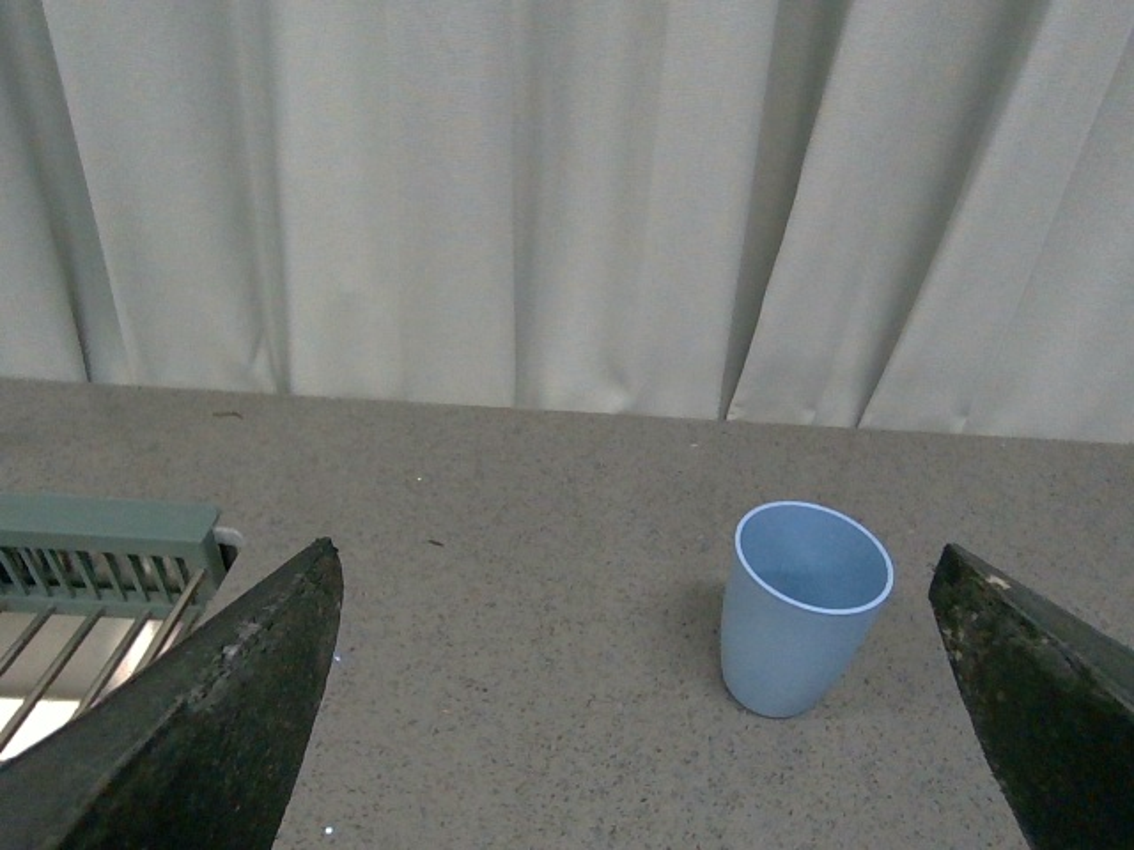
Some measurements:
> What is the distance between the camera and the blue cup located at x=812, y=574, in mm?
401
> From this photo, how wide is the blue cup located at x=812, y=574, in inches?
2.8
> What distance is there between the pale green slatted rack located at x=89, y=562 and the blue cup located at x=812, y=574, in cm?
47.6
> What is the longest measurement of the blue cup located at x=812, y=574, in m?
0.117
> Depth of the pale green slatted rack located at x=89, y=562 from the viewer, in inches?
19.0
